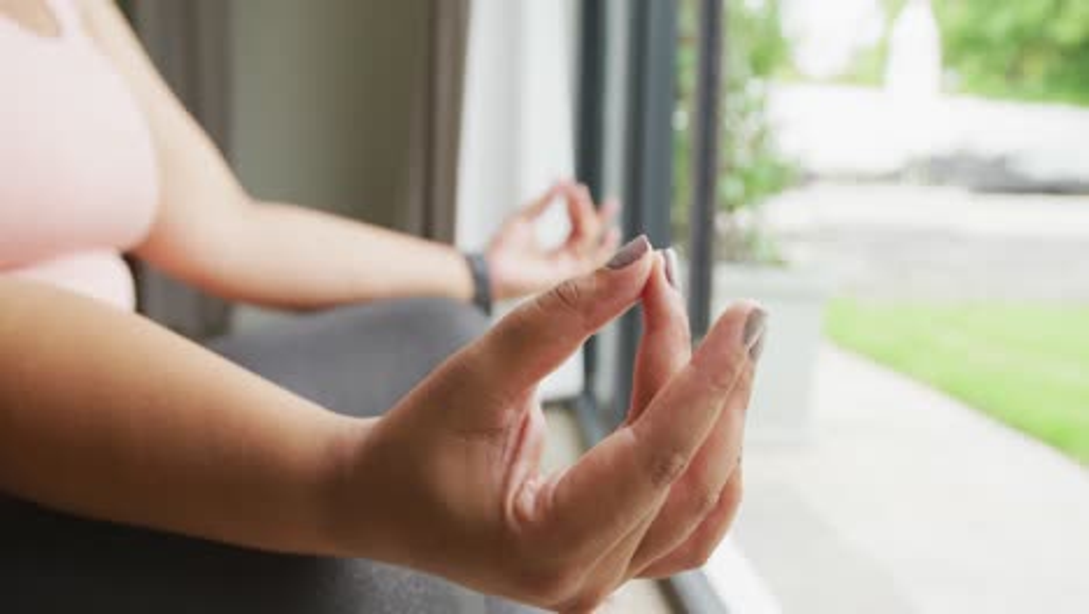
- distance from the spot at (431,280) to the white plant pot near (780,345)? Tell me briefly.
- Roughly 6.5 ft in a straight line.
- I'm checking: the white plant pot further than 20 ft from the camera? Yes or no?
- no
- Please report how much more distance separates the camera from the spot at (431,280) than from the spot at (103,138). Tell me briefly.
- 1.3 ft.
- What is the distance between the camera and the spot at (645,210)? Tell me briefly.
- I'd estimate 11.7 ft.
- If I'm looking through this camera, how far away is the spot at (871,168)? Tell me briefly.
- 13.4 ft from the camera.
